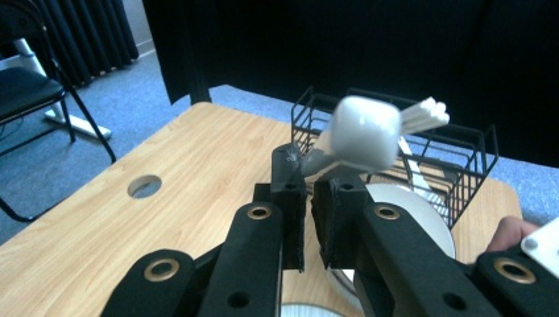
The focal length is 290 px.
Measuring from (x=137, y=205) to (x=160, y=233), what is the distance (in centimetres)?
6.5

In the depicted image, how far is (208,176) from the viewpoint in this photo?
451mm

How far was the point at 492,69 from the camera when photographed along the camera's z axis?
1.001 meters

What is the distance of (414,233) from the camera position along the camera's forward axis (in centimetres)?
6.5

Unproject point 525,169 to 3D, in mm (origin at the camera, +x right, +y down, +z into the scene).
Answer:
(1197, 51, 1382)

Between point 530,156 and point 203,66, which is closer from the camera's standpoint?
point 530,156

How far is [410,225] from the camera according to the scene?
0.068m

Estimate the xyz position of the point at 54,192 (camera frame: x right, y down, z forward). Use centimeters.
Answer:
(-98.2, 14.4, 124.0)

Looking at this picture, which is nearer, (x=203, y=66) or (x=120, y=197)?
(x=120, y=197)

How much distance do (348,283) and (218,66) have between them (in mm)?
1464

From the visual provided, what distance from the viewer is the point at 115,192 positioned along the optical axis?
0.424m

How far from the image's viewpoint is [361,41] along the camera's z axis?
3.743 feet

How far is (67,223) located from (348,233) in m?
0.432

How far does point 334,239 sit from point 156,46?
1.460m

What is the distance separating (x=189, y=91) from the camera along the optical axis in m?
1.525

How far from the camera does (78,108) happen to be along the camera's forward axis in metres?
1.769
